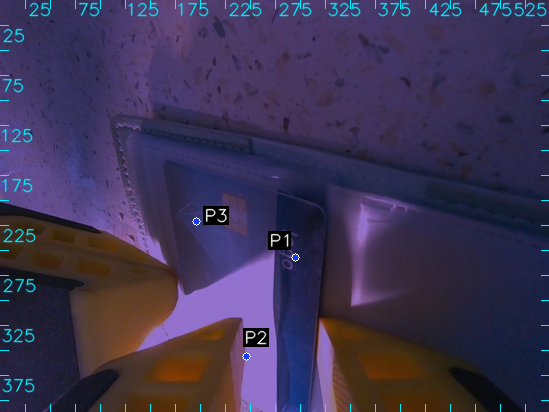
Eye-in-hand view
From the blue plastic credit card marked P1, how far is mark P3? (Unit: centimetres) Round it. 4 cm
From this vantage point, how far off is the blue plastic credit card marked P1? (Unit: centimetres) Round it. 8 cm
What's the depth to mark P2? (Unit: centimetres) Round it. 12 cm
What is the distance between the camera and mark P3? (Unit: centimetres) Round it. 10 cm
